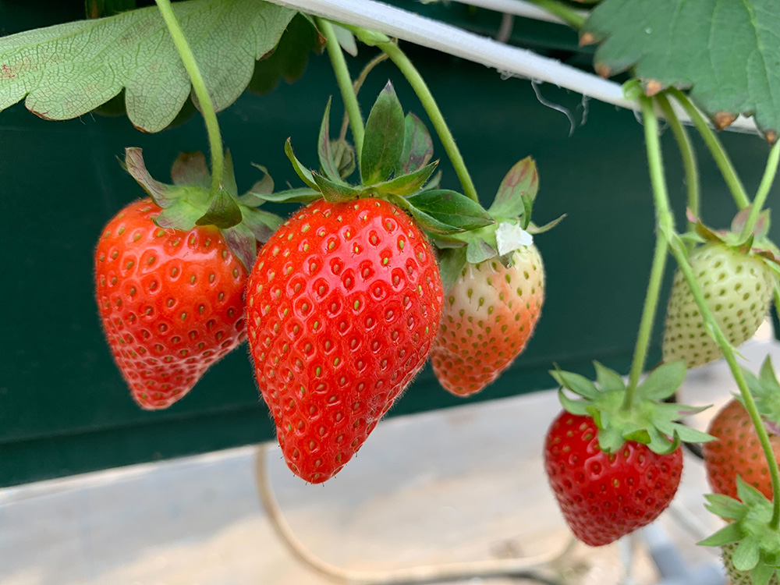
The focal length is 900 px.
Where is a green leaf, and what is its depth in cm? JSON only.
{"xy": [382, 138], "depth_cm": 16.0}
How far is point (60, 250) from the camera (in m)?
0.228
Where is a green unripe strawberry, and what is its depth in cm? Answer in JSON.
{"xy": [724, 298], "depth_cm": 21.0}
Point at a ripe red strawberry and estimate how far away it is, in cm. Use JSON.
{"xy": [340, 325], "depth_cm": 15.7}
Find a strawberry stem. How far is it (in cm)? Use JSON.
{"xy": [432, 114], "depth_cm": 17.6}
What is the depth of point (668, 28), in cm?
20.5
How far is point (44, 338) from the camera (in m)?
0.235
